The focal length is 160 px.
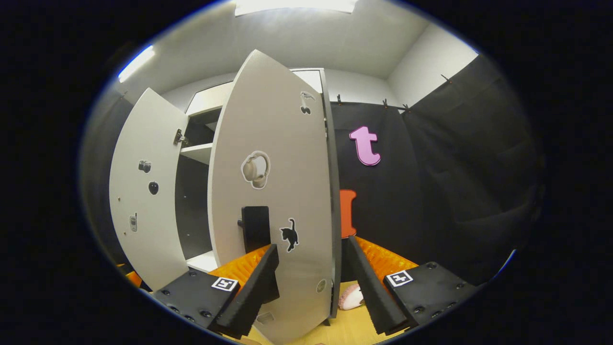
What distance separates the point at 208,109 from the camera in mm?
423

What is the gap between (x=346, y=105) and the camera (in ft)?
3.287

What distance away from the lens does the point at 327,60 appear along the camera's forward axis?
1.520 m

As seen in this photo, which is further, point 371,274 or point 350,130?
point 350,130

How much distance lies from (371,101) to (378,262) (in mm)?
1945

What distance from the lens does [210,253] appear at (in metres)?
0.505

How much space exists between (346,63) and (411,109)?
140.3 cm

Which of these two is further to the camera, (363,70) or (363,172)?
(363,70)

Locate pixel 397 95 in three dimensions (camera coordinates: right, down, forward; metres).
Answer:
(1.228, -1.251, 1.537)

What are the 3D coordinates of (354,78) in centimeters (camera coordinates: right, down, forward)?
(64.6, -152.8, 164.4)

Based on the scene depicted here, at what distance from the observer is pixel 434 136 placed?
0.719 meters

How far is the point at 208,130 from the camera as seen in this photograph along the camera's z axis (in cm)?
57.2

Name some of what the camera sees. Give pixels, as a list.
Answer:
- black handle (255,227)
- small plush toy (352,297)

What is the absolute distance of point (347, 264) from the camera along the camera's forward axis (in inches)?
30.60

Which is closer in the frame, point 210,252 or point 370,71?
point 210,252

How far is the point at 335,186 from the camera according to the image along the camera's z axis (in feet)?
1.131

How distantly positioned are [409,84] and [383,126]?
121.2 centimetres

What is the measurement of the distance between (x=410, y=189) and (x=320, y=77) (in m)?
0.881
